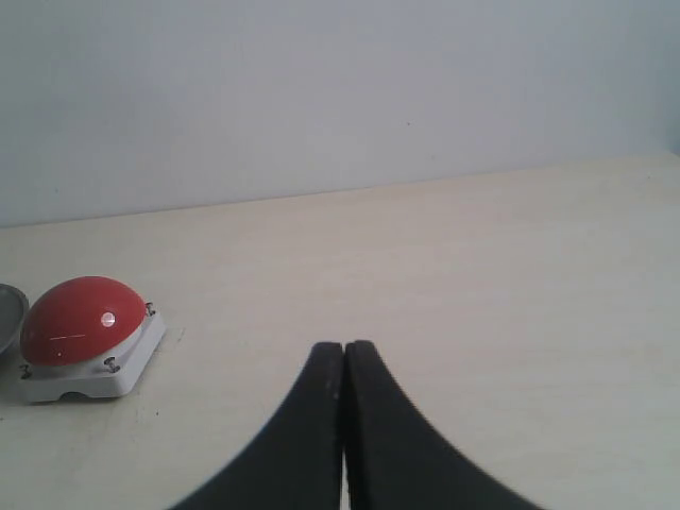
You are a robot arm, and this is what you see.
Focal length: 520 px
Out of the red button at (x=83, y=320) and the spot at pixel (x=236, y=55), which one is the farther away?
spot at pixel (x=236, y=55)
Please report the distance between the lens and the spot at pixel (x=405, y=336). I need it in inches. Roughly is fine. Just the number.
16
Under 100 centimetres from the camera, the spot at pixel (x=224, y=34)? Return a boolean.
True
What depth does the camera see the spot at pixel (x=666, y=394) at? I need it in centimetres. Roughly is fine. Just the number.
34
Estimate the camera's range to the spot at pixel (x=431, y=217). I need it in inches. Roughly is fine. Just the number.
23
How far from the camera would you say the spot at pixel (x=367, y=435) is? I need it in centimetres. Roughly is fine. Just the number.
8
